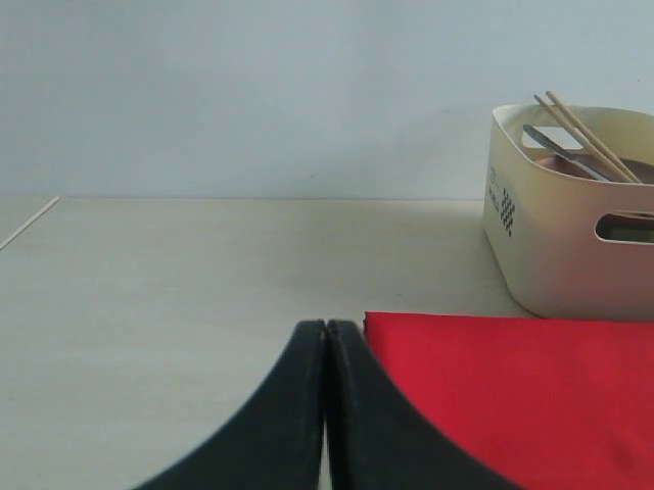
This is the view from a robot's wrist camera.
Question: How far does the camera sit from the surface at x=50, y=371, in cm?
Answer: The depth is 40.5 cm.

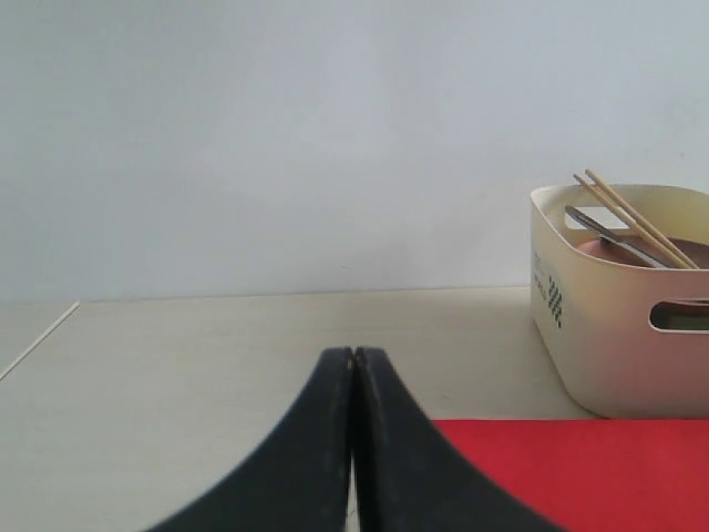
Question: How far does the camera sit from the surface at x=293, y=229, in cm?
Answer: The depth is 68.1 cm.

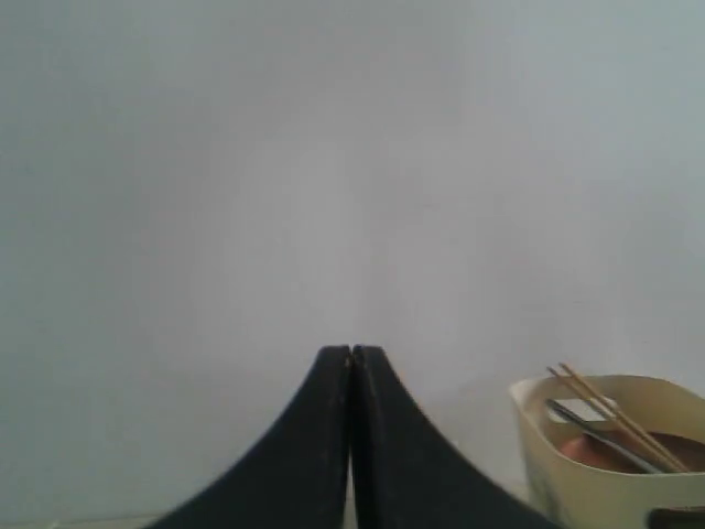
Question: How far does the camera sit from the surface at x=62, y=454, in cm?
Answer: The depth is 67.5 cm.

